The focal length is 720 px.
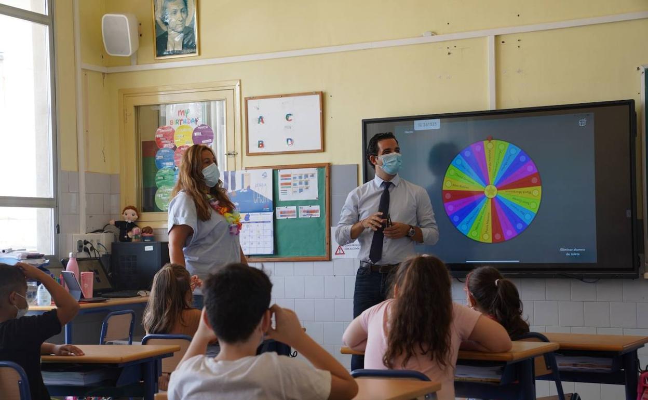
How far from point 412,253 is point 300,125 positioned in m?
1.77

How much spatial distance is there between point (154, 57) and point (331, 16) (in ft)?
5.21

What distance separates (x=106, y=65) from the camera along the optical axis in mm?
6215

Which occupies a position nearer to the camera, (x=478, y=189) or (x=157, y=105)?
(x=478, y=189)

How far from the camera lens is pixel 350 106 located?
5.46m

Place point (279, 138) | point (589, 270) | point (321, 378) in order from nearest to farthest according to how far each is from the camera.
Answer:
point (321, 378) → point (589, 270) → point (279, 138)

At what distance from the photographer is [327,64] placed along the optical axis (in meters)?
5.53

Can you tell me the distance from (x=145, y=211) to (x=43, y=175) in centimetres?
88

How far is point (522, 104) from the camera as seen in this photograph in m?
5.00

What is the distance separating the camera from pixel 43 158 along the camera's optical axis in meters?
5.66

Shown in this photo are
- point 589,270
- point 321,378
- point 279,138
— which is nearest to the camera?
point 321,378

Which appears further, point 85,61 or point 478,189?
point 85,61

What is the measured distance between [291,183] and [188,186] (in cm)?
179

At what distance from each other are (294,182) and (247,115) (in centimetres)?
68

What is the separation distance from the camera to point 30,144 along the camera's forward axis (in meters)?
5.58

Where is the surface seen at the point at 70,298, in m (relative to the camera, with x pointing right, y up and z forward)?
(-1.06, -0.41, 3.00)

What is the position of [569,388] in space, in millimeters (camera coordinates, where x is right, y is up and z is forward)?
(1676, -1287, 4887)

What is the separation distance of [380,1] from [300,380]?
164 inches

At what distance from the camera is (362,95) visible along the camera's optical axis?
5.43m

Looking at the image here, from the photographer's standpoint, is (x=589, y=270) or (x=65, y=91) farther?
(x=65, y=91)

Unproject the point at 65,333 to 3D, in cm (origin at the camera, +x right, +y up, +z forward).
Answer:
(-177, -91, 490)

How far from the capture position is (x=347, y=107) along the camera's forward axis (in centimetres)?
546

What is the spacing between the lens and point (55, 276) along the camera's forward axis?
5449mm
